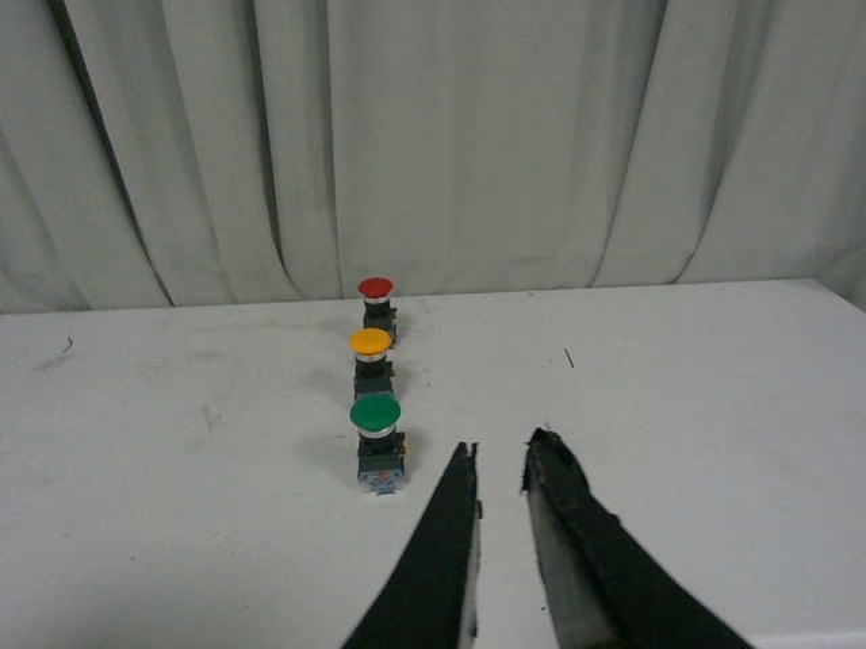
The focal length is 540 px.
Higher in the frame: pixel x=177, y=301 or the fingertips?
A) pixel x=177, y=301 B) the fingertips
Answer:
A)
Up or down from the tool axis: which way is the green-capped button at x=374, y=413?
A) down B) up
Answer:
A)
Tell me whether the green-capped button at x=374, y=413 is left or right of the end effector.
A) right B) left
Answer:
B)
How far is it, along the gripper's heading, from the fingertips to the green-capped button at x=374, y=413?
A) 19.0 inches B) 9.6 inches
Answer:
B)
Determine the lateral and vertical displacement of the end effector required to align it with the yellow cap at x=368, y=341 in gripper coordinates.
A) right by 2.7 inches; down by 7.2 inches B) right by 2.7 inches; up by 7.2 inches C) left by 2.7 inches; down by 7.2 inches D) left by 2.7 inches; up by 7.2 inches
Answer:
C)
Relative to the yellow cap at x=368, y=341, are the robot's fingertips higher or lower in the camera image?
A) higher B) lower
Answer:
B)
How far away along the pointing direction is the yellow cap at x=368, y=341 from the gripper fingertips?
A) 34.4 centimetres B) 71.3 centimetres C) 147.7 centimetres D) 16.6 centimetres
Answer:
A)
